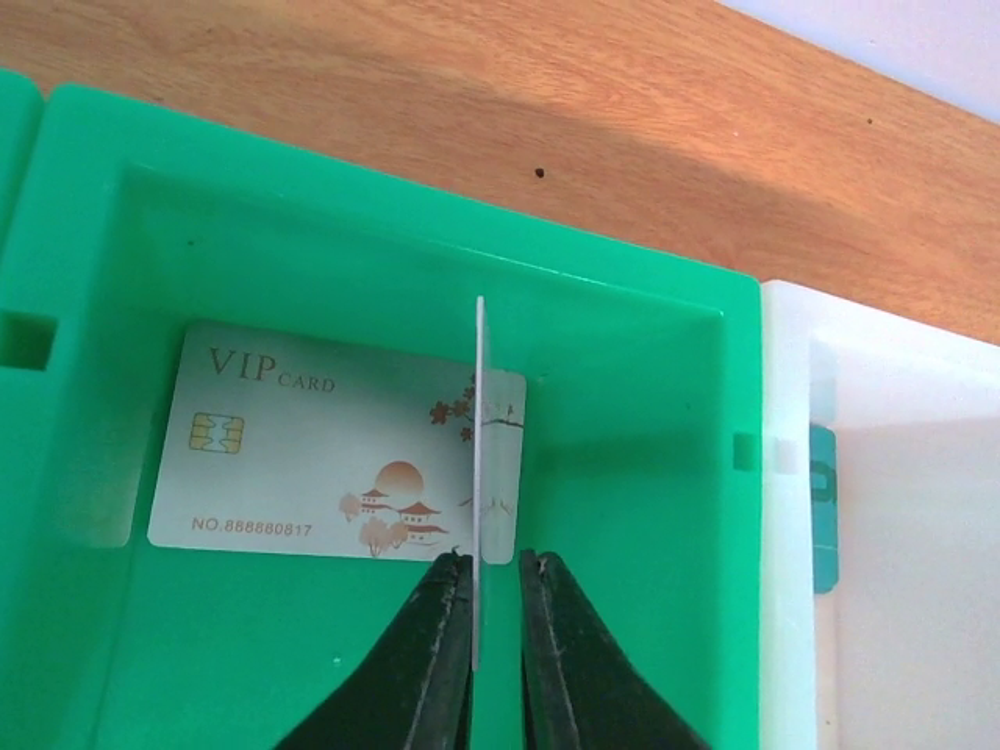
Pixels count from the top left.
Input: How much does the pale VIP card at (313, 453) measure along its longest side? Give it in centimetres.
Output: 9.0 cm
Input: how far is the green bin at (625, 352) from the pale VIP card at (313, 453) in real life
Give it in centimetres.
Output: 8.0 cm
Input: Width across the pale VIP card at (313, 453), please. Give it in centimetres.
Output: 5.3 cm
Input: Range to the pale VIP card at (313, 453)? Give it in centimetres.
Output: 15.2 cm
